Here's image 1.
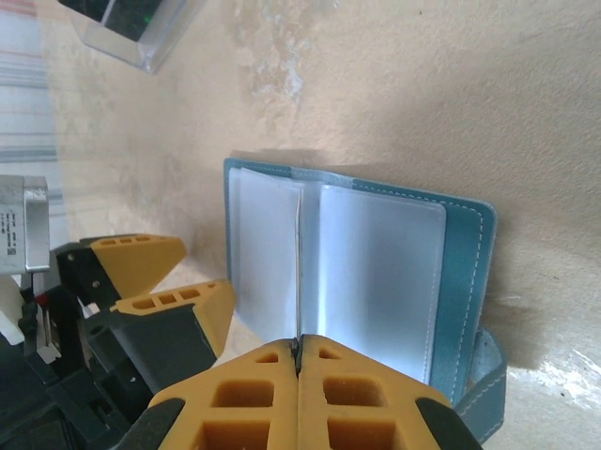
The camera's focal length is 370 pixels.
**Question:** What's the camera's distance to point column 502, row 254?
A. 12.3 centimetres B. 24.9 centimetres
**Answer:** A.

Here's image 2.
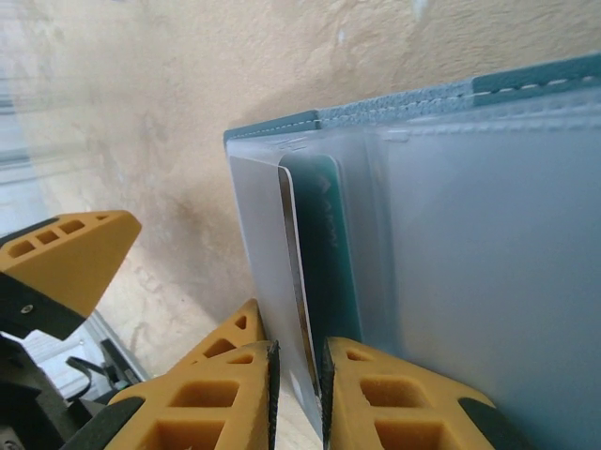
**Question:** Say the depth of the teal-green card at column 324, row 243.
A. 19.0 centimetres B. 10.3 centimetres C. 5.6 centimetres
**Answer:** B.

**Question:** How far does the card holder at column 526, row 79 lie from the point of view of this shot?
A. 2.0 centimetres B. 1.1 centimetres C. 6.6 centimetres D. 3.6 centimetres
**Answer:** C.

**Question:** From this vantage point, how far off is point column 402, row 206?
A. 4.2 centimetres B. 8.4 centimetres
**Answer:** B.

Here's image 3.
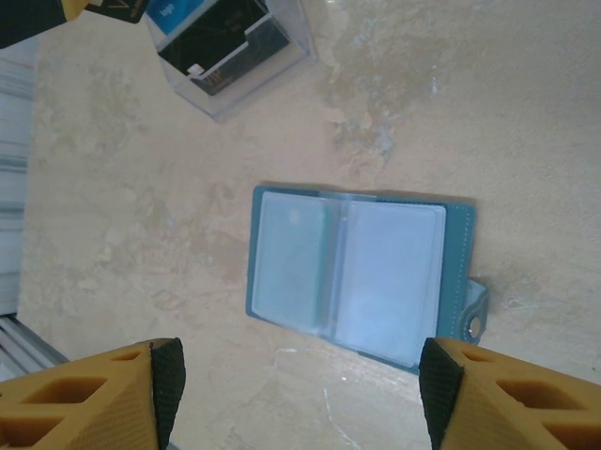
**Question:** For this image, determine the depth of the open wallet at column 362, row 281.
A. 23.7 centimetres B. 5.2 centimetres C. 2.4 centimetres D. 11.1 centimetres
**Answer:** A.

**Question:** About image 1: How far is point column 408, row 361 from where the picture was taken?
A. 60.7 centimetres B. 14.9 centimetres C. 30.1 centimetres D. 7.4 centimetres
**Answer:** B.

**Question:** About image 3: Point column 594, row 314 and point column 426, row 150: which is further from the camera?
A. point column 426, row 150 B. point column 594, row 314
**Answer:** A.

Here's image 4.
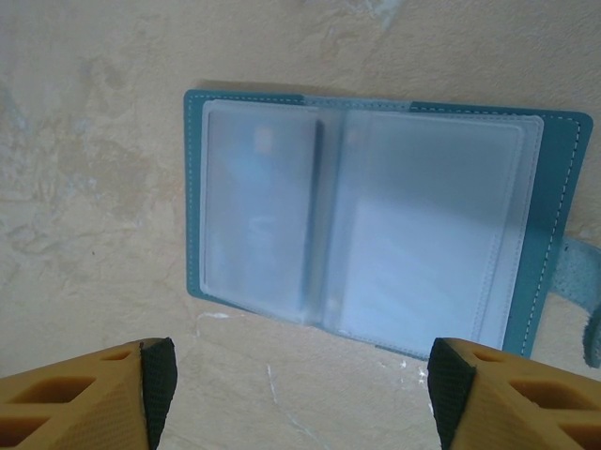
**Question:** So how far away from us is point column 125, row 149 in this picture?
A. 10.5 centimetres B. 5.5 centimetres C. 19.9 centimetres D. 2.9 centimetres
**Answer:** C.

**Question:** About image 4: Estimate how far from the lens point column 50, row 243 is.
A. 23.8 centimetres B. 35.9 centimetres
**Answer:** A.

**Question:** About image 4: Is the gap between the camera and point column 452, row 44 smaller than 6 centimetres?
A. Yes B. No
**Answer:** B.

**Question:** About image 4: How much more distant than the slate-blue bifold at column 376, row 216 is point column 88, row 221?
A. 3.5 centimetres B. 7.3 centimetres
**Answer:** B.

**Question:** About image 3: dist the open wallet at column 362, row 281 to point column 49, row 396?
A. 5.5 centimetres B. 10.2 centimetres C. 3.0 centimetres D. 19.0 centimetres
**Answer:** D.

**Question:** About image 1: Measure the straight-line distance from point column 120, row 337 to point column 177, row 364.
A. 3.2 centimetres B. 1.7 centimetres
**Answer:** A.

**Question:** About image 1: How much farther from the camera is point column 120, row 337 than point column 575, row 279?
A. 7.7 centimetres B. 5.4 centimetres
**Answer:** B.

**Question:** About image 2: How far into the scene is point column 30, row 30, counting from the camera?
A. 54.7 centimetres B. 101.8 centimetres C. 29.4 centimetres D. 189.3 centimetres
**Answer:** C.

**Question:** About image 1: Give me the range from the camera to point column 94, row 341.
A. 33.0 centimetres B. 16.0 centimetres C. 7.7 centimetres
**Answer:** B.

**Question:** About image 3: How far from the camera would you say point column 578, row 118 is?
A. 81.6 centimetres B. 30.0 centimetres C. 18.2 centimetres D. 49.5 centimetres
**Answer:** C.

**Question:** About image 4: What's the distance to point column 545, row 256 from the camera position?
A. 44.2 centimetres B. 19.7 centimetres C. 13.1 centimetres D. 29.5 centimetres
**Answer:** C.

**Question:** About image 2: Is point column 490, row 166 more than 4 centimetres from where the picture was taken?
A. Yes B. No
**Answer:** A.

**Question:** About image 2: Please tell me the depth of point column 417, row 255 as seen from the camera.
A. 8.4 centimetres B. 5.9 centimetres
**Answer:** A.

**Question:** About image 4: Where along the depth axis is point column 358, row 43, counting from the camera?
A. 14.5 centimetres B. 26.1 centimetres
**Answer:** A.

